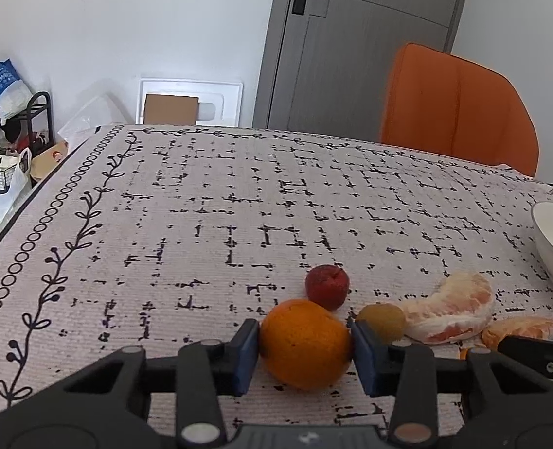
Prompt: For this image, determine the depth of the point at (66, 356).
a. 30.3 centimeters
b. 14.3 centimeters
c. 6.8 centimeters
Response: b

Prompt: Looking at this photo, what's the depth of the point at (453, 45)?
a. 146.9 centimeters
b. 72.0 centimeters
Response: a

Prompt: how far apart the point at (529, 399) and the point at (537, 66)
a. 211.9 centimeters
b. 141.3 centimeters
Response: b

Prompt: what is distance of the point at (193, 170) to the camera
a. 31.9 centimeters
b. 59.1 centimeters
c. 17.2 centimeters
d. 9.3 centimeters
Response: a

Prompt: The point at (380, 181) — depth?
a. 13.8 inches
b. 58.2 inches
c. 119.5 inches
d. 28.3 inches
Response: a

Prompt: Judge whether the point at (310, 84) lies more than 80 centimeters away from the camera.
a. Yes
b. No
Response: a

